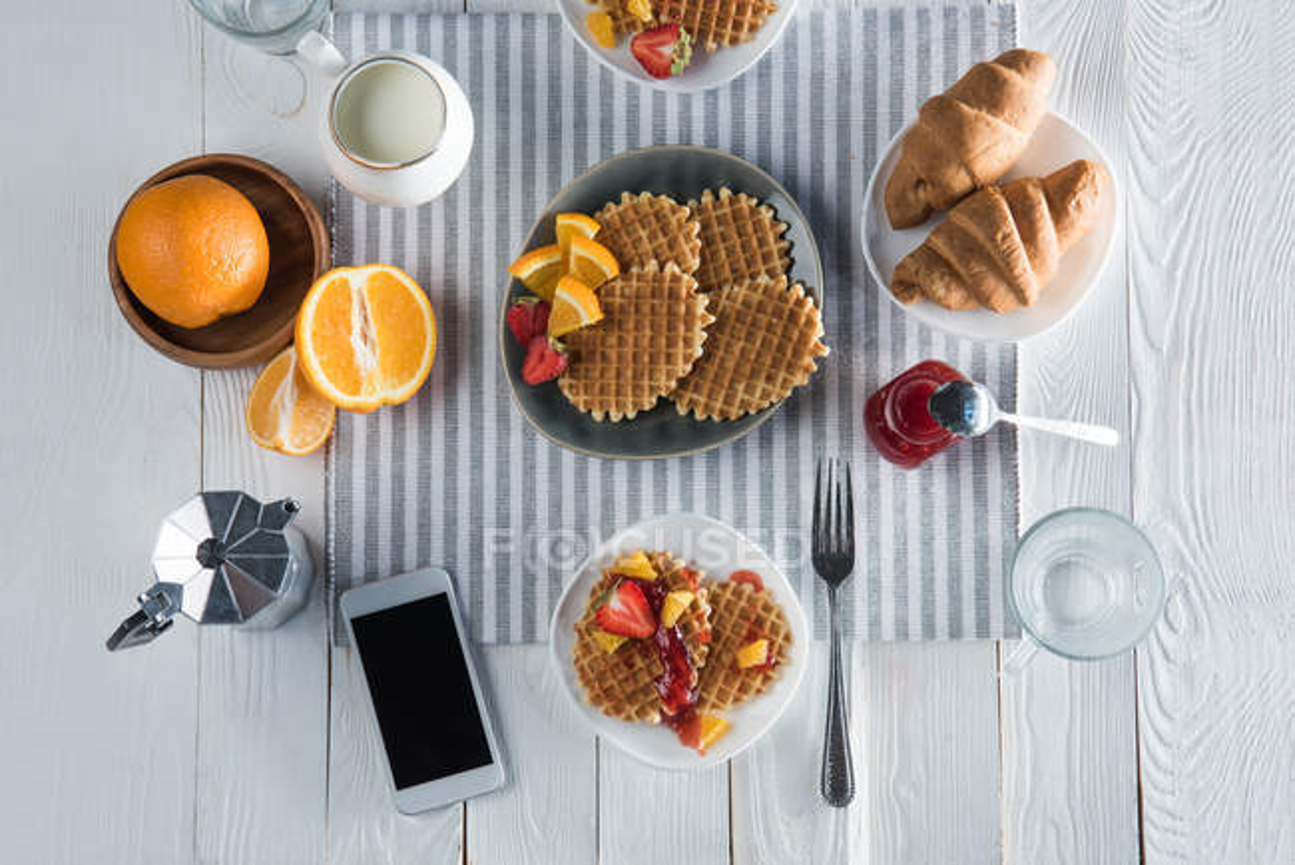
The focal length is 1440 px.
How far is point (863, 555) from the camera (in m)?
0.863
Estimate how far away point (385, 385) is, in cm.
83.3
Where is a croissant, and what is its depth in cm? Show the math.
Location: (1003, 242)
Edges: (899, 299), (1108, 180)
Size in the image = sqrt((1108 - 899)^2 + (299 - 180)^2) = 241 px
True size ≈ 13.3 cm
Distance = focal length * true size / size in the image = 1440 * 13.3 / 241 = 79.5 cm
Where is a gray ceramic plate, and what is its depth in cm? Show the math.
Location: (588, 200)
Edges: (588, 455), (708, 152)
Size in the image = sqrt((708 - 588)^2 + (455 - 152)^2) = 326 px
True size ≈ 19.2 cm
Distance = focal length * true size / size in the image = 1440 * 19.2 / 326 = 84.8 cm
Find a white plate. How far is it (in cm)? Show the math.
Location: (716, 565)
Edges: (674, 515), (692, 768)
Size in the image = sqrt((692 - 674)^2 + (768 - 515)^2) = 254 px
True size ≈ 14.9 cm
Distance = focal length * true size / size in the image = 1440 * 14.9 / 254 = 84.5 cm
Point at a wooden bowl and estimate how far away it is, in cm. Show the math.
Location: (279, 284)
Edges: (184, 363), (291, 180)
Size in the image = sqrt((291 - 184)^2 + (363 - 180)^2) = 212 px
True size ≈ 12.6 cm
Distance = focal length * true size / size in the image = 1440 * 12.6 / 212 = 85.6 cm
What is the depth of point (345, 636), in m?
0.873
